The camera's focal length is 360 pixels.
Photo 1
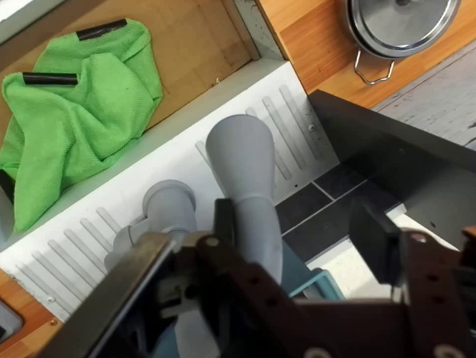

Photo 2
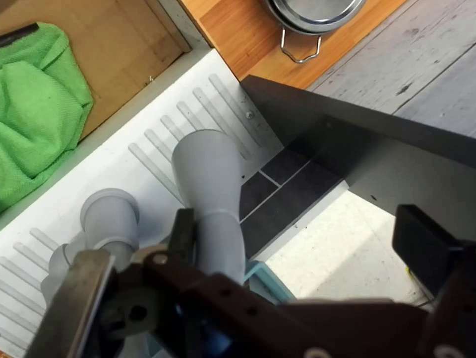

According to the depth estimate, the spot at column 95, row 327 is 9 cm from the camera.
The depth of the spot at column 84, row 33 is 36 cm.
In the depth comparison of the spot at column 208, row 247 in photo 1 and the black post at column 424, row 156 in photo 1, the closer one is the spot at column 208, row 247 in photo 1.
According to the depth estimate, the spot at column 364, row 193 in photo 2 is 24 cm from the camera.
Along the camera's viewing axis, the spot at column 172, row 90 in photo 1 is 41 cm out.
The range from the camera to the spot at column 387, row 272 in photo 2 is 119 cm.
